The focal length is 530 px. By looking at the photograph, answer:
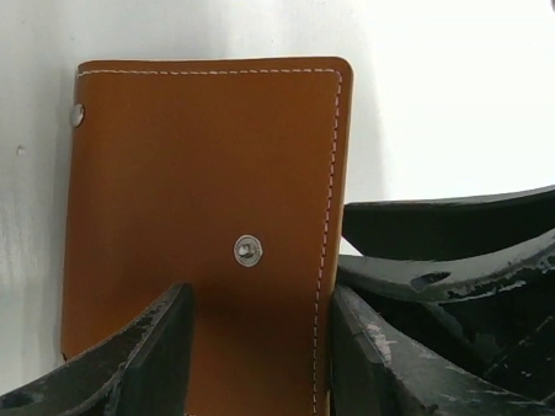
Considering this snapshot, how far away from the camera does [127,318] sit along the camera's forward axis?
0.14 m

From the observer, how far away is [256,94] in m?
0.14

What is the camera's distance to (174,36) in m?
0.19

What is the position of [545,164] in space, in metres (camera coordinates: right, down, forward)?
(0.232, -0.037, 0.464)

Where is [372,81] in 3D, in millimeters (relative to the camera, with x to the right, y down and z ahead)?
(48, -65, 277)

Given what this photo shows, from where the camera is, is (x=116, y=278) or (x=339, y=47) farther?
(x=339, y=47)

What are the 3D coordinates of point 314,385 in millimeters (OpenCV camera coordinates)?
(9, 45, 133)

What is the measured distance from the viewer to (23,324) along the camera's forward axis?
0.481 ft

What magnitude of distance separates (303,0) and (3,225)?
0.533 ft

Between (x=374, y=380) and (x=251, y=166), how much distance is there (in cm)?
7.0

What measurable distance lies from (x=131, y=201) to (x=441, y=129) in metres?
0.23

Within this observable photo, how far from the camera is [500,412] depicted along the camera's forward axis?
0.207 feet

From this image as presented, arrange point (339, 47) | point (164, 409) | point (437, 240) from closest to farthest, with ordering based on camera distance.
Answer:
point (164, 409)
point (437, 240)
point (339, 47)

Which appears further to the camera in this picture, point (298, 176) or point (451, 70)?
point (451, 70)

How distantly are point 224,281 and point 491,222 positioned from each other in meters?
0.09

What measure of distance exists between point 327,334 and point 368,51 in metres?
0.18

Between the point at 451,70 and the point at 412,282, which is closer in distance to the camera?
the point at 412,282

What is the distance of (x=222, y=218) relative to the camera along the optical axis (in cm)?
14.0

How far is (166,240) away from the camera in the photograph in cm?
14.3

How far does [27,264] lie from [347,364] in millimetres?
95

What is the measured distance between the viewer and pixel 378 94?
280 mm

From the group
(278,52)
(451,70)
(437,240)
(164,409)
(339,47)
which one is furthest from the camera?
(451,70)

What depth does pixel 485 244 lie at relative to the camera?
0.17m
